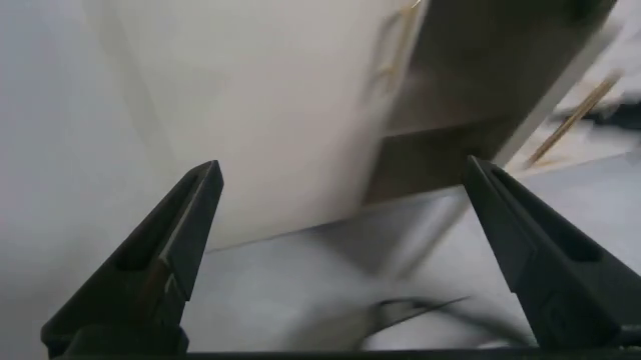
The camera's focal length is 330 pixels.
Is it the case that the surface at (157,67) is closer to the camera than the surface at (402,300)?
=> Yes
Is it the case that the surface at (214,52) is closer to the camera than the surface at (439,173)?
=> Yes
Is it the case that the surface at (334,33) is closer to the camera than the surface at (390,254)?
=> Yes
